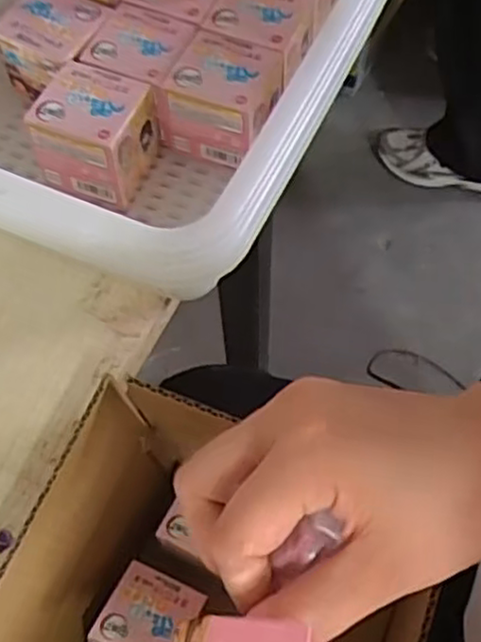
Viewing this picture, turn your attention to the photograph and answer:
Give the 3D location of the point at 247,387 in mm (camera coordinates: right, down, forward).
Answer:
(7, 65, 688)

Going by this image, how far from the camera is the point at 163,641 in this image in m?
0.459

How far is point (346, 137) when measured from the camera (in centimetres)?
152.5

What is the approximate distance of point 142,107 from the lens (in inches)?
17.68

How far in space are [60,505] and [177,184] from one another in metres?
0.224

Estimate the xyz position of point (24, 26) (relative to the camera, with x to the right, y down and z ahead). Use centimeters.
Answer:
(-14.3, -19.5, 47.2)

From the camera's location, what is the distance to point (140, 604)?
1.540 feet

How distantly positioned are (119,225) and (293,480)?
17.3 cm

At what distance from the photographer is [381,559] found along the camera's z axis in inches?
9.51

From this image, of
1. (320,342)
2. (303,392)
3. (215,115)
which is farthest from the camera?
(320,342)

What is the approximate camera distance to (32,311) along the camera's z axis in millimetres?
480

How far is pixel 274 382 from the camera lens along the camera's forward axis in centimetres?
68.7

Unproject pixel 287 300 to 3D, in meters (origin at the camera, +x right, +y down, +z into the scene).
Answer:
(0.088, -0.038, 1.298)

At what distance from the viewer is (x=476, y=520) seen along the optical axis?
25.3cm

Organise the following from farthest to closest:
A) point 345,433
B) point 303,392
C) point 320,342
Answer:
point 320,342, point 303,392, point 345,433

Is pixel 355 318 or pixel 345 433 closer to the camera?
pixel 345 433

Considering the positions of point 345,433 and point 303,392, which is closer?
point 345,433

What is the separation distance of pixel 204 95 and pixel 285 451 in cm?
27.5

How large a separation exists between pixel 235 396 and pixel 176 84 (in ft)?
1.095

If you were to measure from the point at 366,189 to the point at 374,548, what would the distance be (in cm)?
140.9

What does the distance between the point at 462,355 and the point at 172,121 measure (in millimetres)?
964

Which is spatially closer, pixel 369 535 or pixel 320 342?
pixel 369 535

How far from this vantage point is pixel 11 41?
18.52 inches
